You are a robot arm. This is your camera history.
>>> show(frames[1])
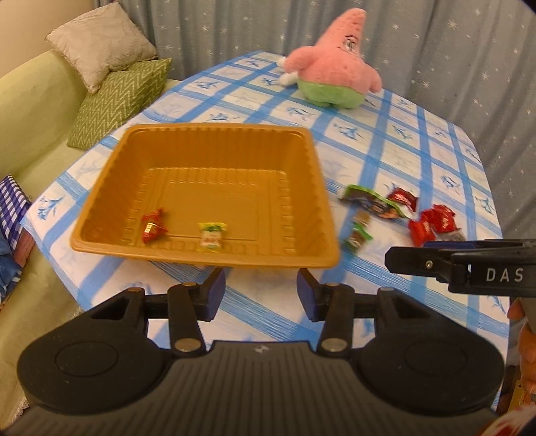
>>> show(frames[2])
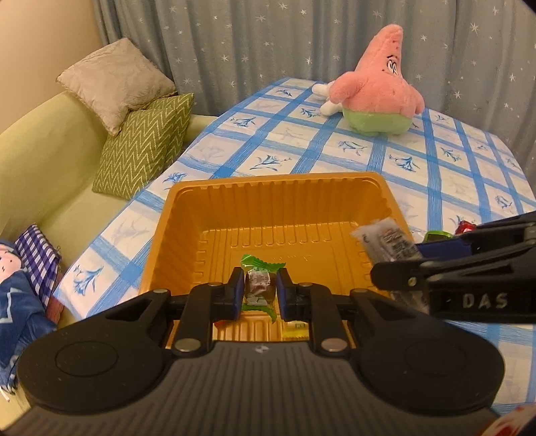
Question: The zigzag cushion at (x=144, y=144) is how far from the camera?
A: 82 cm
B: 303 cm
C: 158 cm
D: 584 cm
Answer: A: 82 cm

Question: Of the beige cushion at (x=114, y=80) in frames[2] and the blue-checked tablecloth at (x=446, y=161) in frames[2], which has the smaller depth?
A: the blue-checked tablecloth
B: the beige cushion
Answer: A: the blue-checked tablecloth

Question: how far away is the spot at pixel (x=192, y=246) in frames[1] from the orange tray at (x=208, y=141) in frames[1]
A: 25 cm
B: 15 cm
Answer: B: 15 cm

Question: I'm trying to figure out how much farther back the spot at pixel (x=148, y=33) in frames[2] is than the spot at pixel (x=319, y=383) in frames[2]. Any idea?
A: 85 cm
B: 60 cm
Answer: A: 85 cm

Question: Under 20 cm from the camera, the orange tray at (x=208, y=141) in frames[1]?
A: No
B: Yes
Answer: A: No

